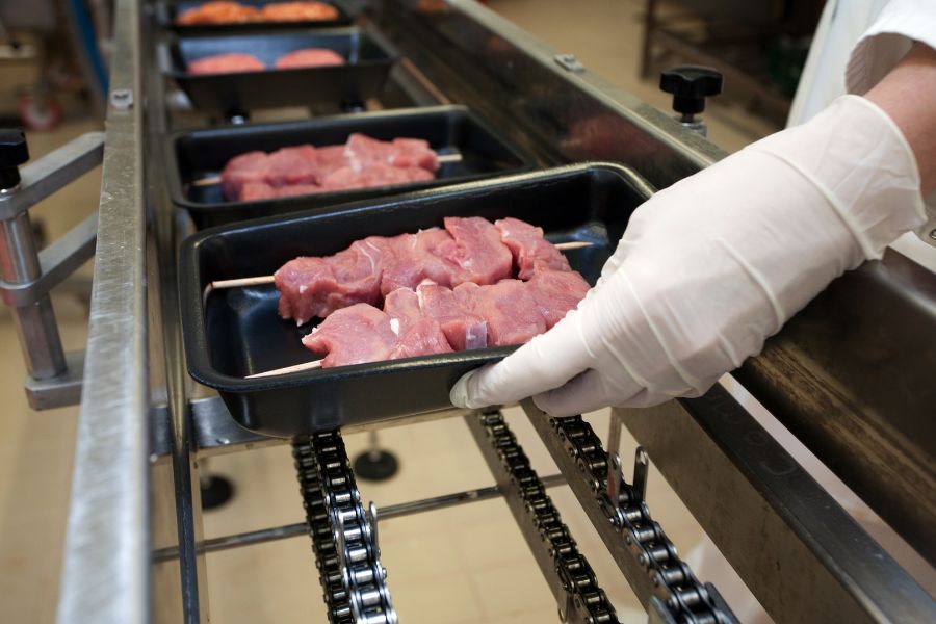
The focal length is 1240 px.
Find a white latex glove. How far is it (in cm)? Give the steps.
Position in the image: (718, 266)
Edge pixels: (456, 404), (905, 141)
Size in the image = √((905 - 456)² + (404 - 141)²) = 520 px
Real size ≈ 20.5 cm
Distance from the camera = focal length · real size / size in the image = 1240 · 20.5 / 520 = 48.9 cm
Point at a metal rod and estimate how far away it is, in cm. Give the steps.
Position in the image: (384, 515)
Edge pixels: (153, 555), (565, 477)
Size in the image = √((565 - 153)² + (555 - 477)²) = 419 px
Real size ≈ 22.8 cm
Distance from the camera = focal length · real size / size in the image = 1240 · 22.8 / 419 = 67.5 cm
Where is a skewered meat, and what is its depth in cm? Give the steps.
Position in the image: (400, 266)
Edge pixels: (280, 291), (502, 243)
Size in the image = √((502 - 280)² + (291 - 243)²) = 227 px
Real size ≈ 11.3 cm
Distance from the camera = focal length · real size / size in the image = 1240 · 11.3 / 227 = 61.7 cm
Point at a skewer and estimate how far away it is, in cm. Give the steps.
Position in the image: (270, 278)
Edge pixels: (205, 287), (592, 243)
Size in the image = √((592 - 205)² + (287 - 243)²) = 389 px
Real size ≈ 19.2 cm
Distance from the camera = focal length · real size / size in the image = 1240 · 19.2 / 389 = 61.2 cm
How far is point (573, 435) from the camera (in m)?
0.561
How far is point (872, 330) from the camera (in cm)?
48.5
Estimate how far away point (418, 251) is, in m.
0.621
